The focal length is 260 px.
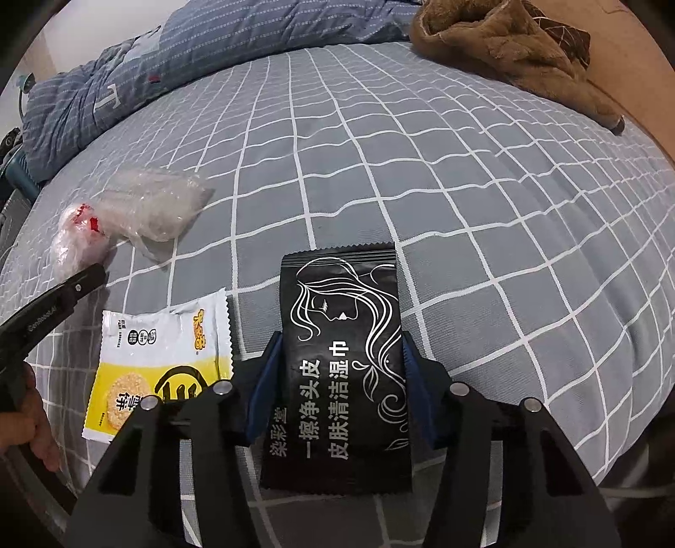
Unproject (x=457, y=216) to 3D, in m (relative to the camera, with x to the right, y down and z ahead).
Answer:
(0.072, -0.036, 0.150)

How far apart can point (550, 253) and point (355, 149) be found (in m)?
0.166

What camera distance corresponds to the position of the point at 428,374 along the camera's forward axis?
8.2 cm

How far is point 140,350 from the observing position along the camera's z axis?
0.115m

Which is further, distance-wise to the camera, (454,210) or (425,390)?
(454,210)

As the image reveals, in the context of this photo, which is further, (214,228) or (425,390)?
(214,228)

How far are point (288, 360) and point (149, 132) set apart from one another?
50.8 centimetres

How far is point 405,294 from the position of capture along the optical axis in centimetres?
12.7

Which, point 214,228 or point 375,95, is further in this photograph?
point 375,95

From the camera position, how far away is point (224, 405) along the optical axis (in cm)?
6.6

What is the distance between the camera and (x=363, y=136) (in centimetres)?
20.0

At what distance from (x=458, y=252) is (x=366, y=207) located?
6.2 cm

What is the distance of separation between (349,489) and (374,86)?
0.390 metres

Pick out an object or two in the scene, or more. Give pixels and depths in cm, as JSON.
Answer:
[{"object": "black sachet", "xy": [342, 337], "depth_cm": 10.6}, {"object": "yellow-and-white snack wrapper", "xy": [160, 358], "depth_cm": 11.1}]

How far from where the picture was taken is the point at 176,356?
0.365ft

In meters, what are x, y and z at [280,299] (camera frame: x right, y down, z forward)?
(-0.030, 0.012, 0.120)

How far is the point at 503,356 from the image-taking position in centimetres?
10.5

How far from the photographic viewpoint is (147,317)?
5.10 inches
